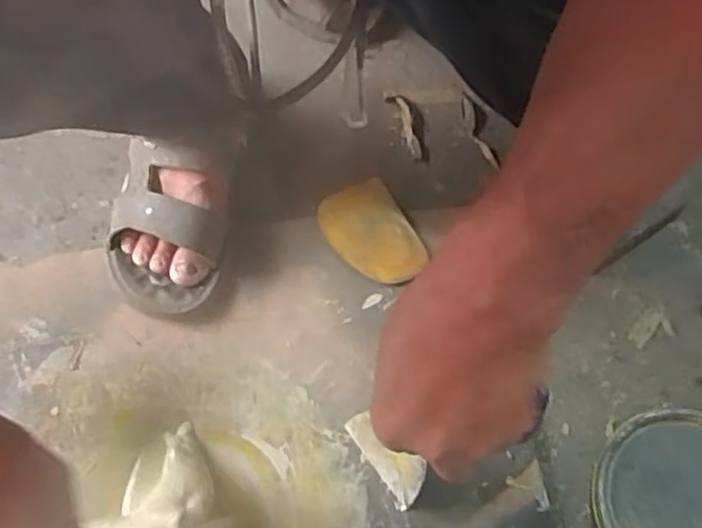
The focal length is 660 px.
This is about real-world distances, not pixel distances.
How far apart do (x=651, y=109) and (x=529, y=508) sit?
33.9 cm

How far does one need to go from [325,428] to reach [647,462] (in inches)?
9.78

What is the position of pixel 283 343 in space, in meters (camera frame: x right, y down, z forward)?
(-0.054, 0.064, 0.533)

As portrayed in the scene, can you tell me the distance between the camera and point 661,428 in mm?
500

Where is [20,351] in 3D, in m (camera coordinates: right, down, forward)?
(-0.259, 0.069, 0.533)

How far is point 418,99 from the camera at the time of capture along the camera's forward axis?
2.074ft

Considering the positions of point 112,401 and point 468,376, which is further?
point 112,401

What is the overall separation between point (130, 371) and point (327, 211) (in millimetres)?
206

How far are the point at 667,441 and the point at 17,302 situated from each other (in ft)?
1.73

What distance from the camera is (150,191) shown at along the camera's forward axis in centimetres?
54.3

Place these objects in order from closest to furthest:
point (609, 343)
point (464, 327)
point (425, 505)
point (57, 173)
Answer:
point (464, 327), point (425, 505), point (609, 343), point (57, 173)

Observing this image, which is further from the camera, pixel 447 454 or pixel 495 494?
pixel 495 494

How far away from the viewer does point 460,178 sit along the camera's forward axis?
1.966 ft

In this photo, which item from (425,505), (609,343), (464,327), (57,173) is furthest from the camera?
(57,173)

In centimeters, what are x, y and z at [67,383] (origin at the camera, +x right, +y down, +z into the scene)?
(-21.9, 9.3, 52.1)

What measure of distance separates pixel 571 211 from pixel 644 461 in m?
0.32

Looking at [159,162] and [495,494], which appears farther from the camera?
[159,162]

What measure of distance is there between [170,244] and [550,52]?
363 mm

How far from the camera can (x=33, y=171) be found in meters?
0.61

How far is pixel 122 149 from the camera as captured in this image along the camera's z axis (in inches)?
24.42

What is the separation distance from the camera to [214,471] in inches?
19.26

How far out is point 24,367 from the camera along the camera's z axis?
20.76 inches

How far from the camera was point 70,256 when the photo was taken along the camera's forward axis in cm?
56.8
